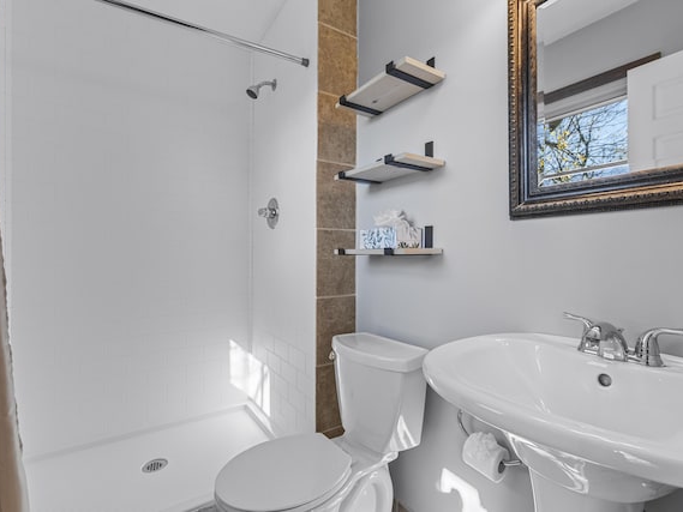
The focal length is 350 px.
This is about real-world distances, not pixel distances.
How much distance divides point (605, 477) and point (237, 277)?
7.09 ft

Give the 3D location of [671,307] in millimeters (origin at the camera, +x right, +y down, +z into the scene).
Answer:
(719, 112, 741)

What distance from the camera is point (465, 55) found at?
3.90 ft

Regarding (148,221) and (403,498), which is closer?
(403,498)

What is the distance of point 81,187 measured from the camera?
1.94 meters

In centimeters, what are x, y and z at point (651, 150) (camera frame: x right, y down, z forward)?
(70, -24, 77)

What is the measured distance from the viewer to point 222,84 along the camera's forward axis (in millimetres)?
2335

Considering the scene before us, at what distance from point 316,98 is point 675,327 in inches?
59.1

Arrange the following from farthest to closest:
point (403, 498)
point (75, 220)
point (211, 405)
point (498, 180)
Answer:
point (211, 405)
point (75, 220)
point (403, 498)
point (498, 180)

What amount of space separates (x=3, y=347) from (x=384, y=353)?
3.36ft

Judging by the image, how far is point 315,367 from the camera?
161cm

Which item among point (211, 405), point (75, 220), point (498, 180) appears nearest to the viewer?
point (498, 180)

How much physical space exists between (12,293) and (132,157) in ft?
2.98

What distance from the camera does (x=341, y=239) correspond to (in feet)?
5.53

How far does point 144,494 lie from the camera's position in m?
1.61

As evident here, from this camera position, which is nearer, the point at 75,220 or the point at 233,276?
the point at 75,220

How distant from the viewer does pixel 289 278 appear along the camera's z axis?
1856 millimetres

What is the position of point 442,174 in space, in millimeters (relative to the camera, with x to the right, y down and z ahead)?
(369, -298, 1268)

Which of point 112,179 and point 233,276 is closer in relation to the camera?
point 112,179

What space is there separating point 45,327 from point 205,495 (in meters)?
1.19

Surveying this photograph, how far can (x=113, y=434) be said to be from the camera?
2019 mm

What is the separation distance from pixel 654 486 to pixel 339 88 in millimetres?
1711

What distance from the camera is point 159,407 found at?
6.99 feet
